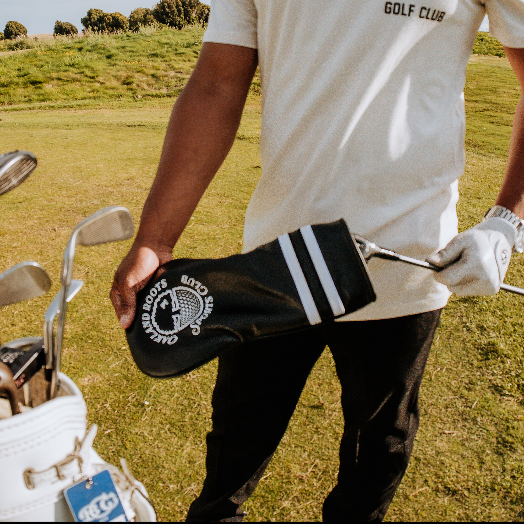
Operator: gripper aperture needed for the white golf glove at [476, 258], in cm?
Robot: 9.9
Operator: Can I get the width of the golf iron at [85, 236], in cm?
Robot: 9.1
